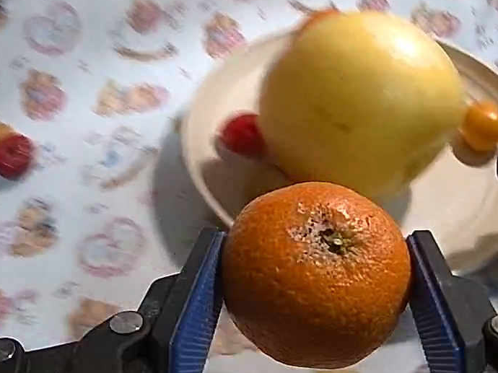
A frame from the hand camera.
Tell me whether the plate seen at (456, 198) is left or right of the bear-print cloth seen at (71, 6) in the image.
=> right
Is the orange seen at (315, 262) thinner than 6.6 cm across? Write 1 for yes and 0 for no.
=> 1
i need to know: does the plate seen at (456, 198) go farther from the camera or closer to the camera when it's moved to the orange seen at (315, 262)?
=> closer
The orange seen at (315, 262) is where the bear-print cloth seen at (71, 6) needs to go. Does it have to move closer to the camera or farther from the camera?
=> closer
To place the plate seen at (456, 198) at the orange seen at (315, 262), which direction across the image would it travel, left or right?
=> left
